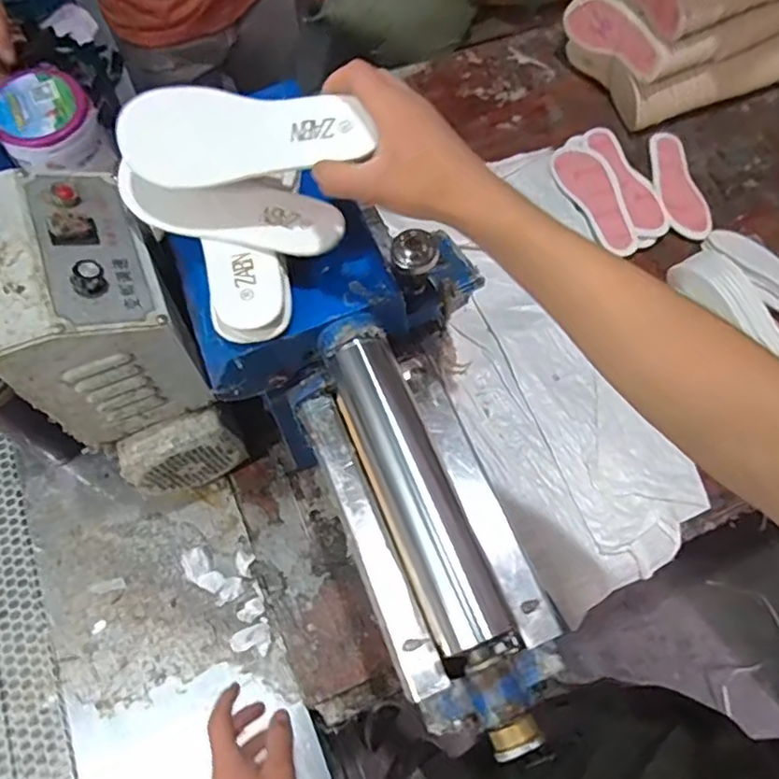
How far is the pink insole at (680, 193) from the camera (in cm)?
99.7
